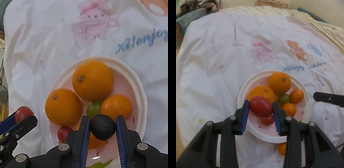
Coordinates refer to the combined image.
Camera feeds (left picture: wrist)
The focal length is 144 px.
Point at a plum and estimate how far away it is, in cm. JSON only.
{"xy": [102, 127], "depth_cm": 11.5}
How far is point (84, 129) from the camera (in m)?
0.098
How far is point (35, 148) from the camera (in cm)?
26.1
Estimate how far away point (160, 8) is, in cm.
20.2
